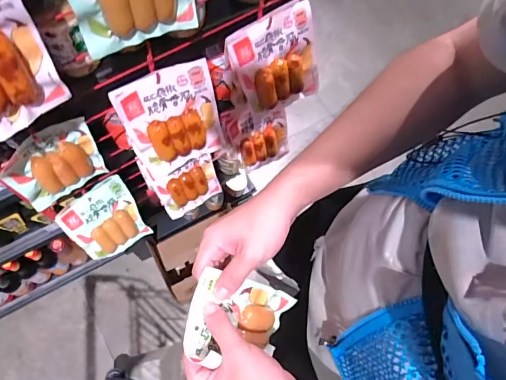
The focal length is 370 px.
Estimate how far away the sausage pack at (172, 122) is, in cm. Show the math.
Edges: (126, 135), (216, 101)
Actual span ≈ 13.3 cm
Apparent span = √((216 − 126)² + (135 − 101)²) = 96 px
Distance from the camera = focal length × actual span / apparent span = 370 × 13.3 / 96 = 51.3 cm
